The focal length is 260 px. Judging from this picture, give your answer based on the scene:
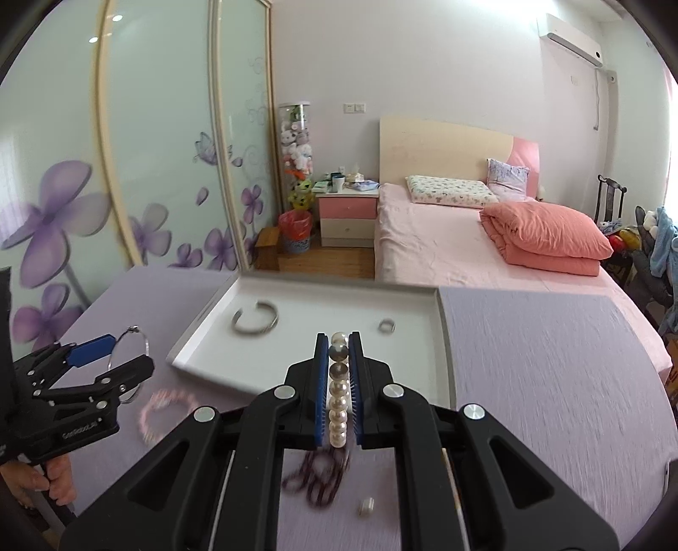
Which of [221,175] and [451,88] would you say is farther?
[451,88]

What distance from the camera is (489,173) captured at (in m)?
1.78

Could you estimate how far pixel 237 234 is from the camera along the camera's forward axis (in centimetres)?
158.5

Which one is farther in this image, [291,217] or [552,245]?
[291,217]

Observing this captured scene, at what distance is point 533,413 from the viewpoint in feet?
0.68

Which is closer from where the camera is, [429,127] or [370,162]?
[429,127]

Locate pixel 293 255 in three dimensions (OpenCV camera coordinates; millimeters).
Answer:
(-350, -150, 2028)

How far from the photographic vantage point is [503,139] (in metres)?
1.68

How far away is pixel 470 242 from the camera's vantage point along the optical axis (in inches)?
48.17

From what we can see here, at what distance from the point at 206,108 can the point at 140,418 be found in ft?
4.81

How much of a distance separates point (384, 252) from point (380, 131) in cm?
120.3

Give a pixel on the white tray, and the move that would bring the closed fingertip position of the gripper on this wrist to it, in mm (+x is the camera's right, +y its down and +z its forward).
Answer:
[428, 360], offset (109, 68, 165)

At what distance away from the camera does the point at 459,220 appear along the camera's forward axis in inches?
56.68

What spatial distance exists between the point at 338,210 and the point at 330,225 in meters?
0.15

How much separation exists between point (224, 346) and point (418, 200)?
163.5 cm

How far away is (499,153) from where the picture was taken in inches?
68.51

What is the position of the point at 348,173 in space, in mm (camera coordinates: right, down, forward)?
(88, -868, 2118)

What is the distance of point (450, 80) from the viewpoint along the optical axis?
1552 mm

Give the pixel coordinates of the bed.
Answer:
(445, 242)
